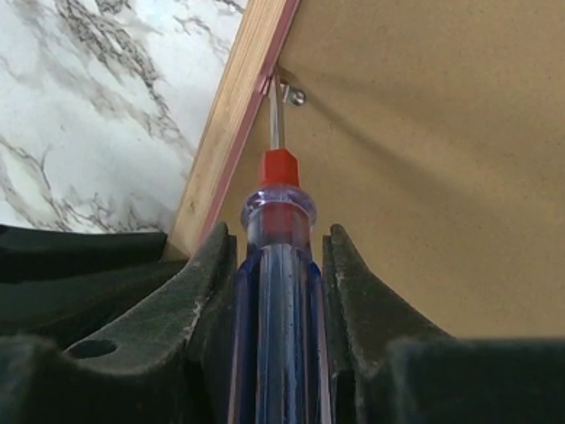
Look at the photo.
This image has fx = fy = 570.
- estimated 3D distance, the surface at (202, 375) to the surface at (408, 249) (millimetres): 165
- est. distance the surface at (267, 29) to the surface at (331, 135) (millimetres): 47
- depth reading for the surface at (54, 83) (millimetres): 302
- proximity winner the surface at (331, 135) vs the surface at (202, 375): surface at (202, 375)
